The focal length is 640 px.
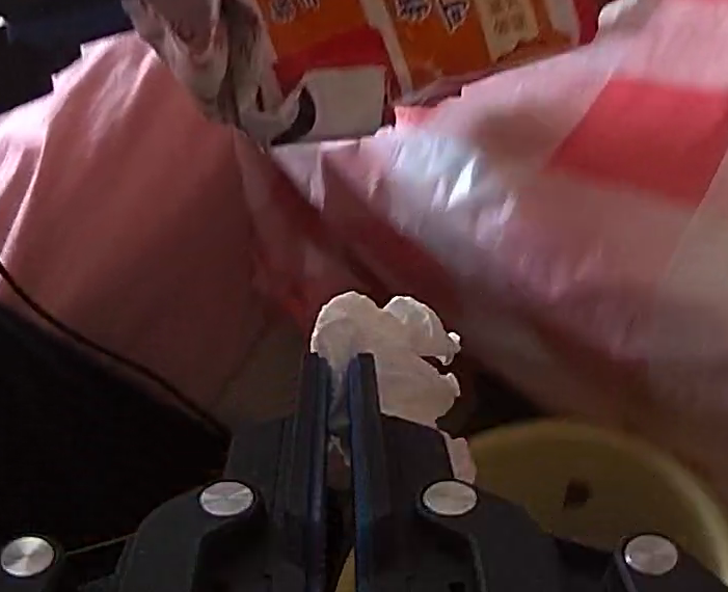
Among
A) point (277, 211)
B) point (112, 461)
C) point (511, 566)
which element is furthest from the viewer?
point (277, 211)

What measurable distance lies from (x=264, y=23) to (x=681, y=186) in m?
0.127

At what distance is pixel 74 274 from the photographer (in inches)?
12.97

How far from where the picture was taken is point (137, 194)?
0.340 meters

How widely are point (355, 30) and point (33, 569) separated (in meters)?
0.127

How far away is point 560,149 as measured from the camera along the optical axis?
0.666ft

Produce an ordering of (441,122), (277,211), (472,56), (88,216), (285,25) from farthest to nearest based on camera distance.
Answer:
(277,211), (88,216), (441,122), (472,56), (285,25)

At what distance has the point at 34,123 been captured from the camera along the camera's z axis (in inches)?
14.71

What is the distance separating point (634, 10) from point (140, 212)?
272 mm

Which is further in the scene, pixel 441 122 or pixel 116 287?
pixel 116 287

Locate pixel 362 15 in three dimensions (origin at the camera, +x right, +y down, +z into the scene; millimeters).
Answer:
(0, -65, 139)

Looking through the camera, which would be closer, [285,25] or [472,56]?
[285,25]

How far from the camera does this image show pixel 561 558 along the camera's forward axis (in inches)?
3.03

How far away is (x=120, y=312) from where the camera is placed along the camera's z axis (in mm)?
345

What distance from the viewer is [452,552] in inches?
3.04

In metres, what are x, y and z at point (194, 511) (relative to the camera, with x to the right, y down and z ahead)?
(-0.021, 0.028, 0.078)

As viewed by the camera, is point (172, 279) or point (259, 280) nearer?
point (172, 279)

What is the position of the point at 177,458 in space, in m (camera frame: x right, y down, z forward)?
(-0.104, 0.094, 0.344)

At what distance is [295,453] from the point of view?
9.3 centimetres

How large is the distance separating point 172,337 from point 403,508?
12.29 inches

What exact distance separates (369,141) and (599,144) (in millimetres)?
94

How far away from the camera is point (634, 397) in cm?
20.1
